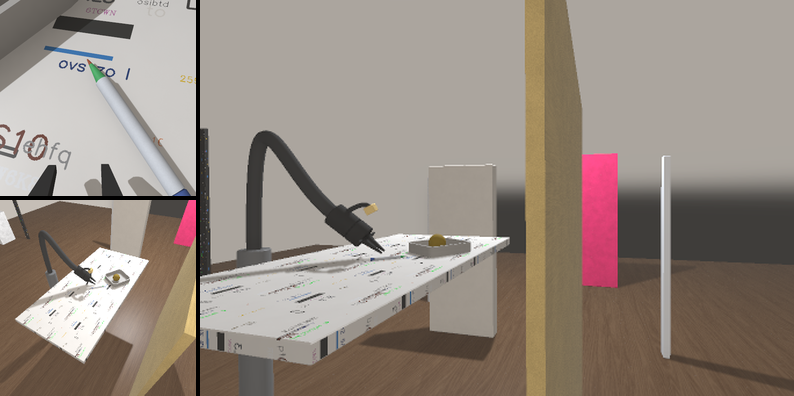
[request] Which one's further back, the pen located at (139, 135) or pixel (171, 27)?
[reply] Pixel (171, 27)
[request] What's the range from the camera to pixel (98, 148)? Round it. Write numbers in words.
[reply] Fourteen centimetres
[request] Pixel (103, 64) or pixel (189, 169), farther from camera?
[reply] Pixel (103, 64)
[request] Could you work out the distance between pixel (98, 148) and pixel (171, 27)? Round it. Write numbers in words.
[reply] Ten centimetres
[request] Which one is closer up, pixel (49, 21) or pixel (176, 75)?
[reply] Pixel (176, 75)
